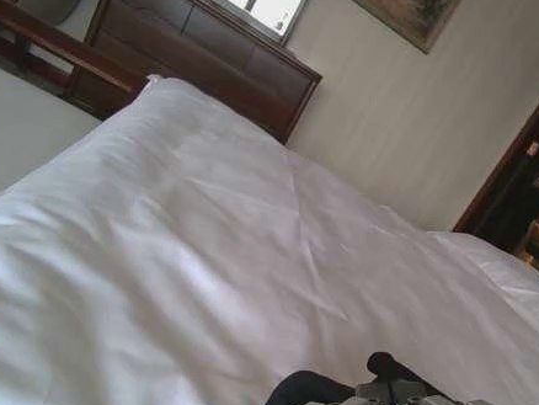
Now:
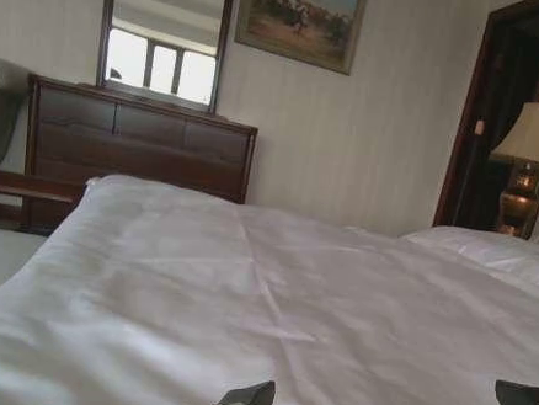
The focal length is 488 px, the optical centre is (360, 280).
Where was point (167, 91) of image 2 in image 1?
[242, 6]
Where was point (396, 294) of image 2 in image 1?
[420, 293]
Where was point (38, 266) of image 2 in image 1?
[103, 156]
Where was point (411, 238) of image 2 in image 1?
[438, 236]
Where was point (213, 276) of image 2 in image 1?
[260, 220]
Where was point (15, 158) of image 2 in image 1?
[77, 23]
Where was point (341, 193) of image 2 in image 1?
[379, 167]
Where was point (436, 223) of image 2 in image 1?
[458, 227]
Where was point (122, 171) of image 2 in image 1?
[179, 74]
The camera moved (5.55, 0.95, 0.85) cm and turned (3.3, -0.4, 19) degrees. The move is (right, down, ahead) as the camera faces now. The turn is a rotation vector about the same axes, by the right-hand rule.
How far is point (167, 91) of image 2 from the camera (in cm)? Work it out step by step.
In image 1: (242, 6)
Lens distortion: small
Without the rotation = (242, 6) rotated by (-3.3, 0.4, -19) degrees = (173, 92)
Shift in x = 173 − 167 = 6 px, too small to triangulate
Depth by eye ≈ 298.9 cm
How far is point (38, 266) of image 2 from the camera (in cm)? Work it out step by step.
In image 1: (103, 156)
Lens distortion: small
Without the rotation = (103, 156) rotated by (-3.3, 0.4, -19) degrees = (88, 274)
Shift in x = 88 − 38 = 50 px
Pixels from centre = 88 − 360 = -272 px
Depth = (focal length × move right − pixels from centre × move ahead) ÷ shift = (488 × 5.55 − (-272) × 0.85) ÷ 50 = (2708.4 − (-231.2)) ÷ 50 = 2939.6 ÷ 50 = 58.8 cm
